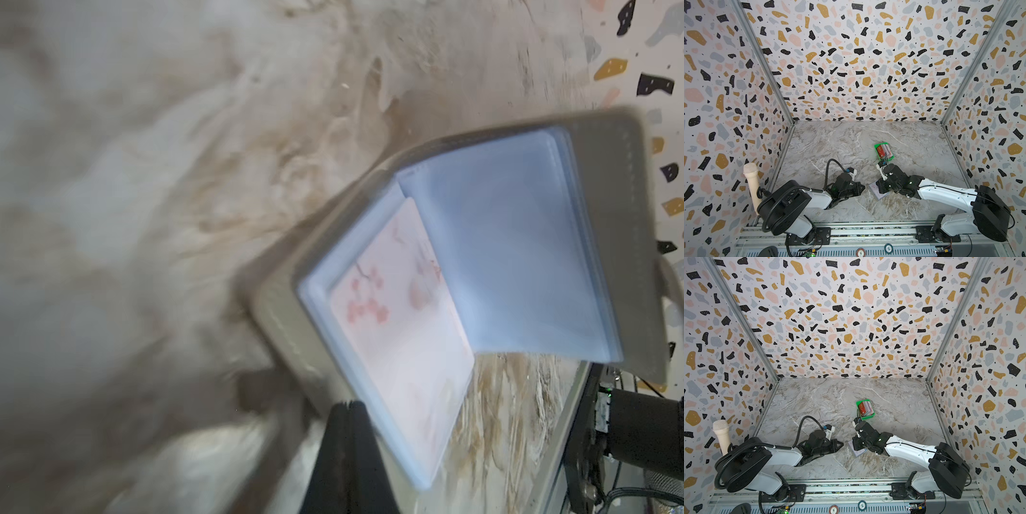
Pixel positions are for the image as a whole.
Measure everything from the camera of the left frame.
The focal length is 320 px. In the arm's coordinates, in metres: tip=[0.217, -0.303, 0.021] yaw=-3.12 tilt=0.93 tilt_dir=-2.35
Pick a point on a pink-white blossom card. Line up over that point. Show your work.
Pink-white blossom card: pixel (396, 336)
Where the gripper would land: (319, 416)
Gap right in the picture ~ 0.017 m
Gap up in the picture ~ 0.023 m
Picture right, in the arm's axes = (cos(yaw), sin(yaw)) = (cos(-3.12), sin(-3.12)) = (-1.000, -0.022)
Picture up, in the arm's axes = (-sin(yaw), cos(yaw)) = (0.022, -1.000)
Move = gap right * picture right + gap up * picture up = 0.017 * (-1.000, -0.022) + 0.023 * (0.022, -1.000) = (-0.016, -0.023) m
Target = tip + move = (0.217, -0.303) + (-0.016, -0.023) = (0.201, -0.326) m
Length of the move = sqrt((-0.016)**2 + (-0.023)**2) = 0.028 m
Lined up before moving (within 0.02 m)? 0.028 >= 0.02, so no
